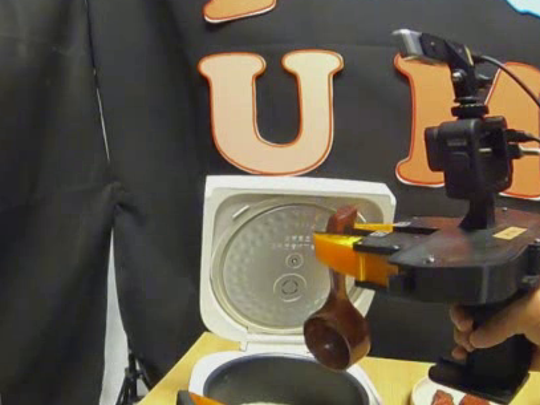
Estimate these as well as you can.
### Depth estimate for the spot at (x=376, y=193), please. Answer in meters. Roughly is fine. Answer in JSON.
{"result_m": 0.49}

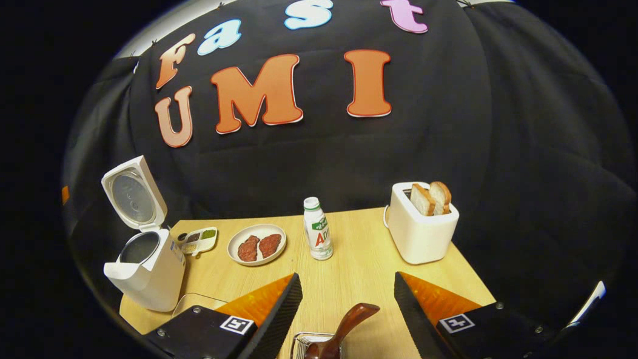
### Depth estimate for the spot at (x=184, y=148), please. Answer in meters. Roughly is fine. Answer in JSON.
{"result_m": 0.76}

